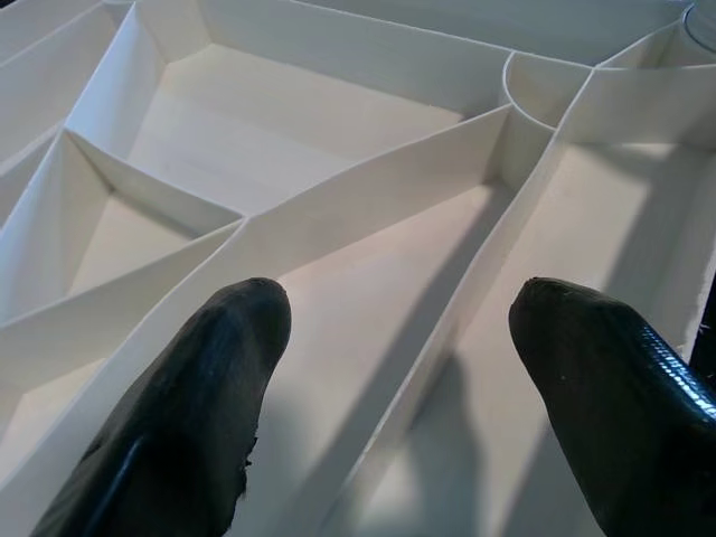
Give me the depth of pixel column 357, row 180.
156 mm

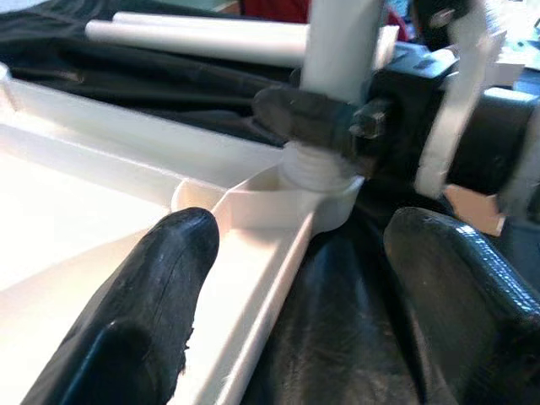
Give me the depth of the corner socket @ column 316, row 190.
192 mm

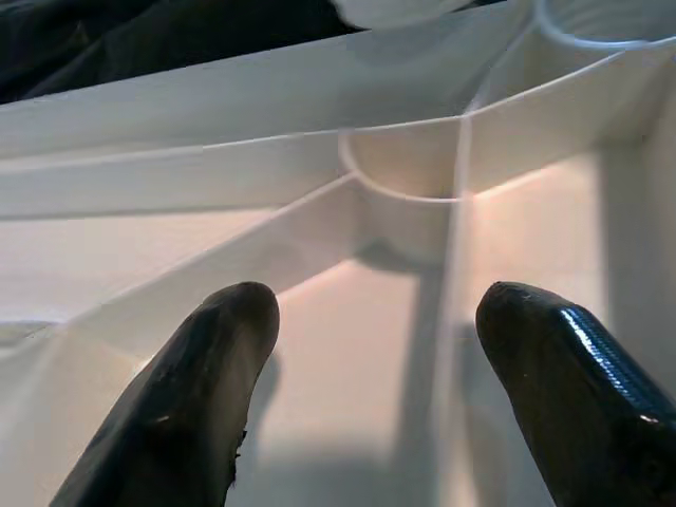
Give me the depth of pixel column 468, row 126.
136 mm

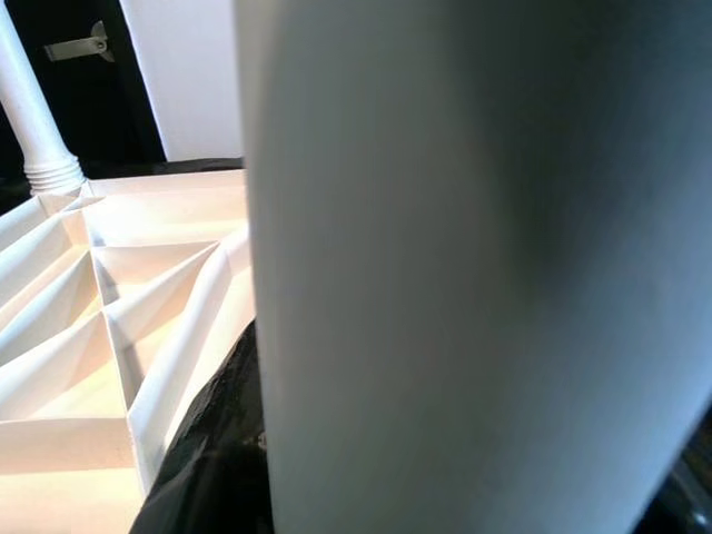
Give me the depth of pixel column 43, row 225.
365 mm

